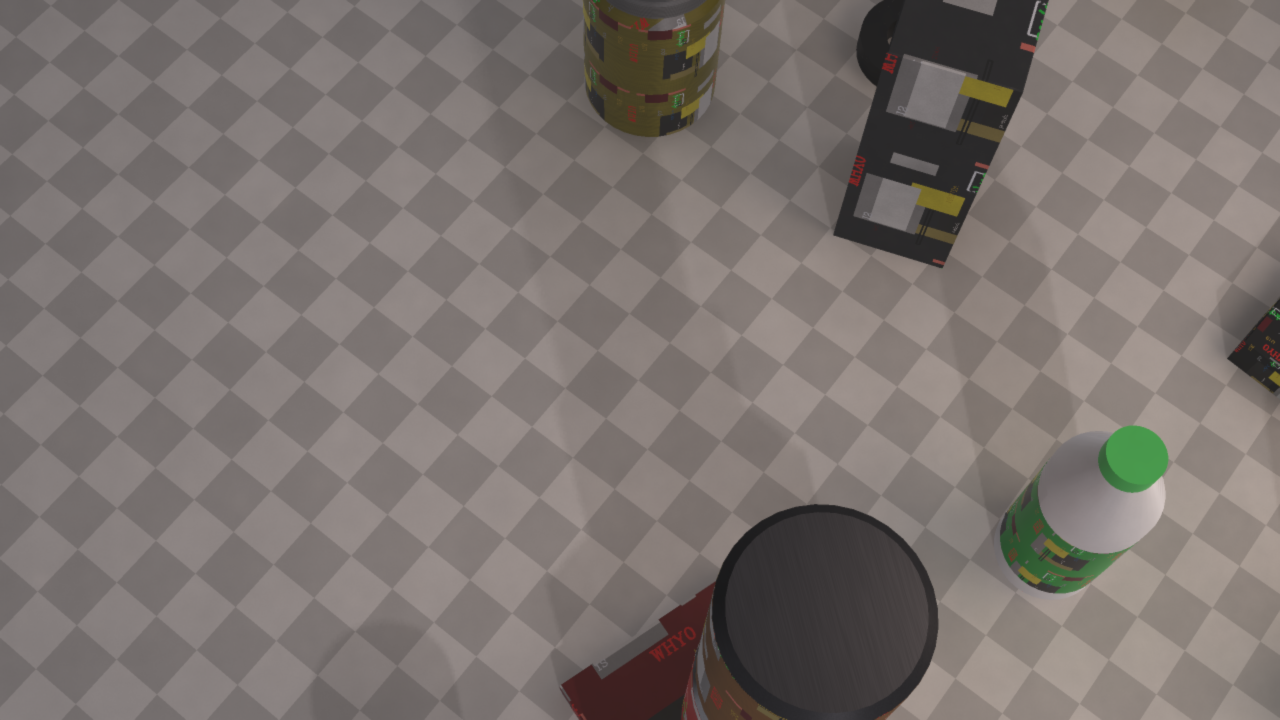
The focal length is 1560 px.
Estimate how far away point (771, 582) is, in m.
0.508
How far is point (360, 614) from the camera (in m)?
0.881
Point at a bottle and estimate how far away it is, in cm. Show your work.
Location: (1082, 511)
Edges: (1042, 467), (1126, 551)
Apparent size = √((1126 − 1042)² + (551 − 467)²) = 119 px
Actual size ≈ 5.9 cm
Distance from the camera = focal length × actual size / apparent size = 1560 × 5.9 / 119 = 77.3 cm
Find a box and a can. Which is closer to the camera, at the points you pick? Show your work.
Box: at (937, 122), depth ≈ 82.9 cm
Can: at (816, 621), depth ≈ 50.3 cm
Depths: 50.3 < 82.9
Answer: can
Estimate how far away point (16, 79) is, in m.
1.010
